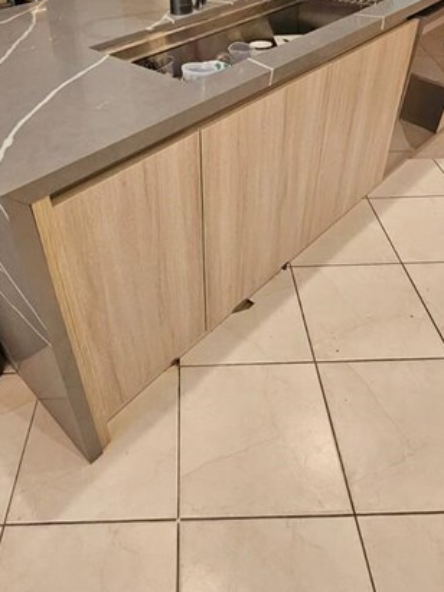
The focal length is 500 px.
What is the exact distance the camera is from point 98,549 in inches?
48.3

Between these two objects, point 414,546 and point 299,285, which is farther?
point 299,285

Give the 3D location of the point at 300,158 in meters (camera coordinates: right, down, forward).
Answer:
(0.23, -0.42, 1.43)

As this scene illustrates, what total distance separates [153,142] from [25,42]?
0.67 meters

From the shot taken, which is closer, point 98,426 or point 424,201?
point 98,426

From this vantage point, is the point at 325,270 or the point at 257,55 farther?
the point at 325,270

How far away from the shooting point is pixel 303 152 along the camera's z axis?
1.43 meters

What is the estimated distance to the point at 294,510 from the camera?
4.30 ft

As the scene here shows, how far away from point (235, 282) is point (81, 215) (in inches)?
27.7

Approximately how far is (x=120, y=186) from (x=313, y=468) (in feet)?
2.89

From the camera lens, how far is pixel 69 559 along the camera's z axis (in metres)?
1.21

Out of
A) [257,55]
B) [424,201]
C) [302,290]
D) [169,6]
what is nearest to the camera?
[257,55]

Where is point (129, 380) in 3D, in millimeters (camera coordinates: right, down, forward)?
(-245, 200, 1319)

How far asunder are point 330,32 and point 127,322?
94 centimetres

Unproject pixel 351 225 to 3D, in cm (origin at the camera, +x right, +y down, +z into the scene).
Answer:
(51, -31, 204)

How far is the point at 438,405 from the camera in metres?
1.51

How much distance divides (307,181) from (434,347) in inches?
25.1

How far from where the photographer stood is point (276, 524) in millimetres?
1286

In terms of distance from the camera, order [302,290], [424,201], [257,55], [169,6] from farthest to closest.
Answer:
[424,201] > [302,290] > [169,6] > [257,55]

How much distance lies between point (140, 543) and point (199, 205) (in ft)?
2.56

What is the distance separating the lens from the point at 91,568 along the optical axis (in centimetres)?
120

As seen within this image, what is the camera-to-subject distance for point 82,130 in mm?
860

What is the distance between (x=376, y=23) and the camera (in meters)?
1.38
